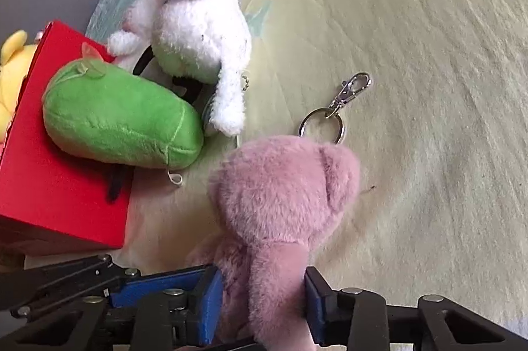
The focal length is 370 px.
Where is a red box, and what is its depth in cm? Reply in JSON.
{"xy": [49, 197], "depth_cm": 27.6}
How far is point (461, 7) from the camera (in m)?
0.18
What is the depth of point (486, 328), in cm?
6.9
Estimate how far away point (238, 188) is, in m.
0.16
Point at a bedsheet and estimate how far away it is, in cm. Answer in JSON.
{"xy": [499, 22], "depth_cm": 15.9}
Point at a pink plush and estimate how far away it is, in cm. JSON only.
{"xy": [281, 192], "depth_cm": 16.0}
